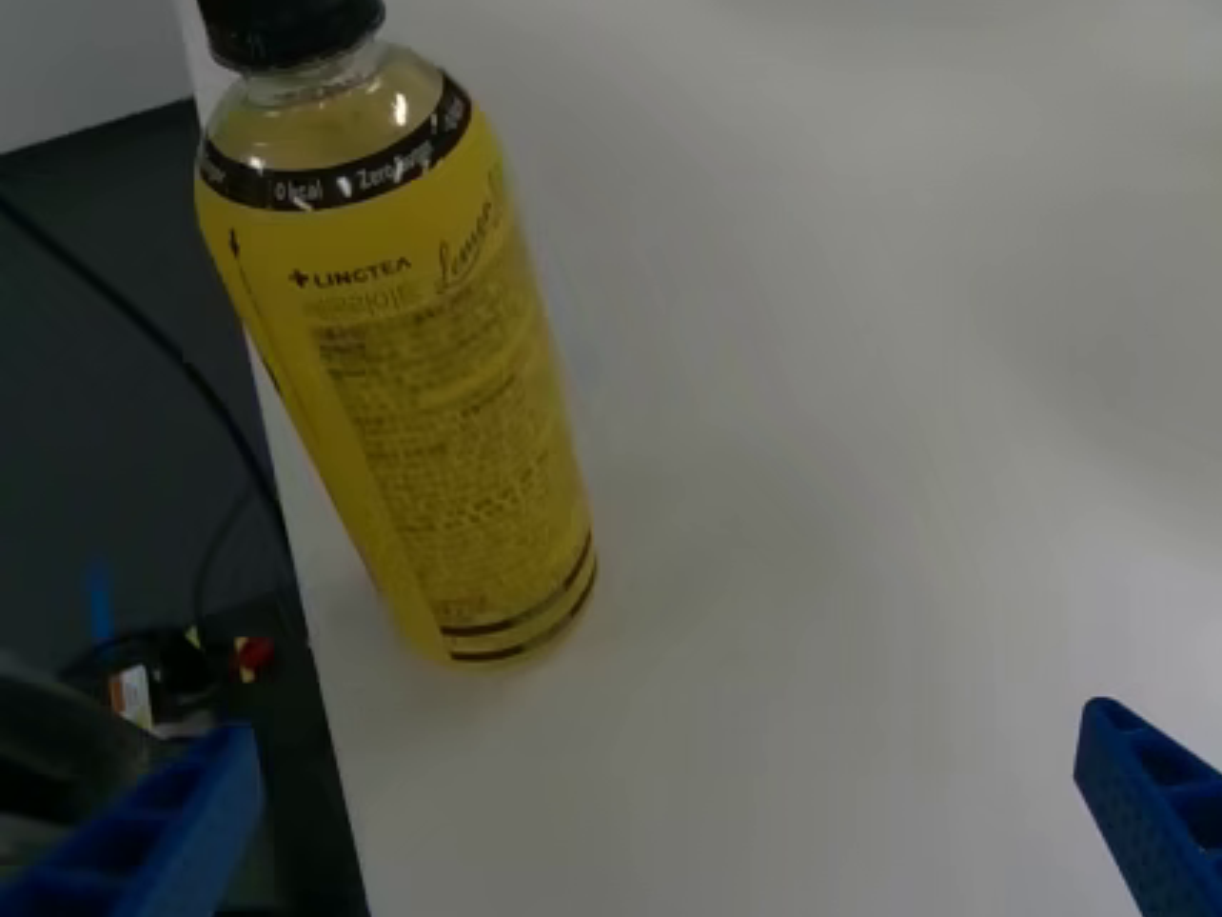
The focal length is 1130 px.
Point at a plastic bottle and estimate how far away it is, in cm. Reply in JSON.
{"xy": [401, 355], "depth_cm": 22.7}
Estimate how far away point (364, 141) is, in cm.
20.5
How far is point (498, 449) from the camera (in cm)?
25.7
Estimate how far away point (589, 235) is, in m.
0.45
